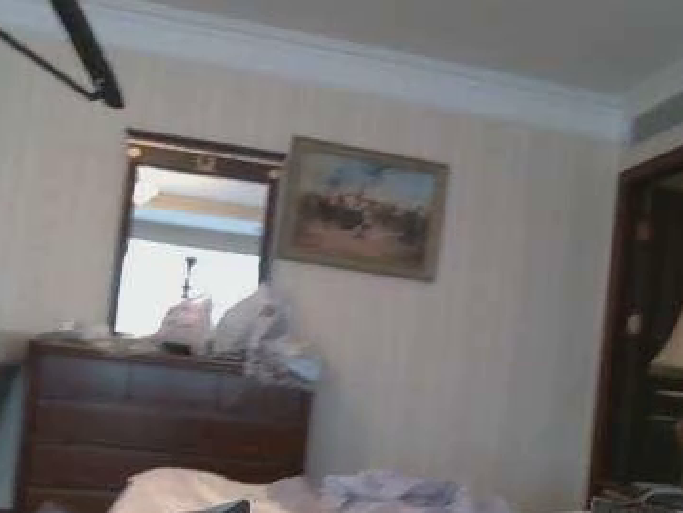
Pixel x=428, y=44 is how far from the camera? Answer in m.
3.775 metres.
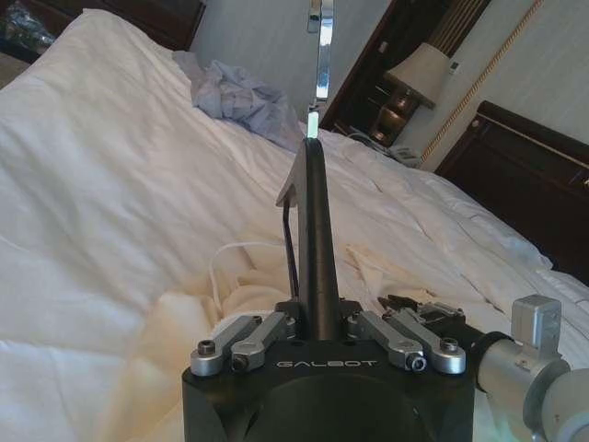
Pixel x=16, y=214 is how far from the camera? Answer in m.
0.332 metres.
